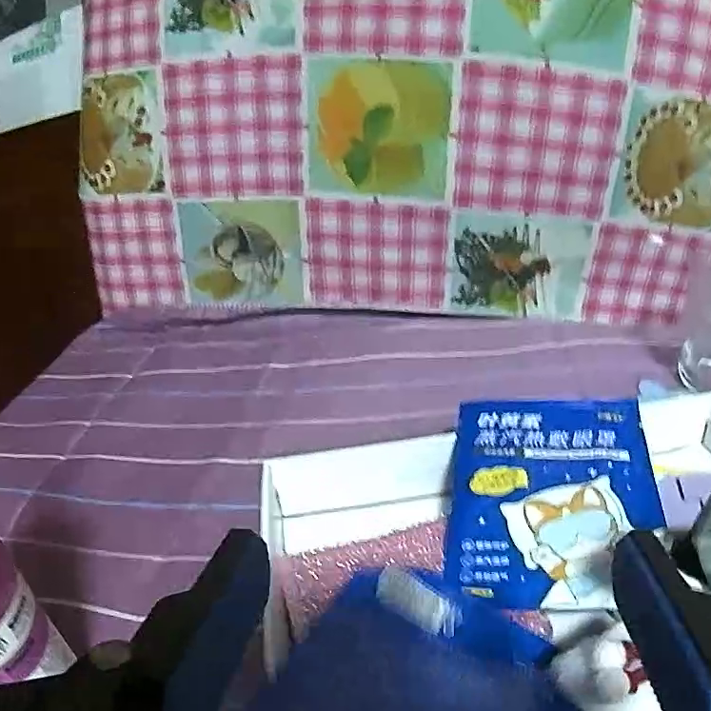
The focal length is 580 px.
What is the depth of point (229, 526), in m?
0.293
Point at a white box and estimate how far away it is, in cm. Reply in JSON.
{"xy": [327, 499], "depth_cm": 29.4}
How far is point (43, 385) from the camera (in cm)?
43.3
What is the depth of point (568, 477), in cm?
26.7
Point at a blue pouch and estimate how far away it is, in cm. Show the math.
Position in the image: (549, 482)
Edge pixels: (452, 506), (661, 504)
Apparent size = √((661 - 452)² + (506 - 504)²) = 209 px
Real size ≈ 9.7 cm
Depth = focal length × real size / apparent size = 580 × 9.7 / 209 = 26.9 cm
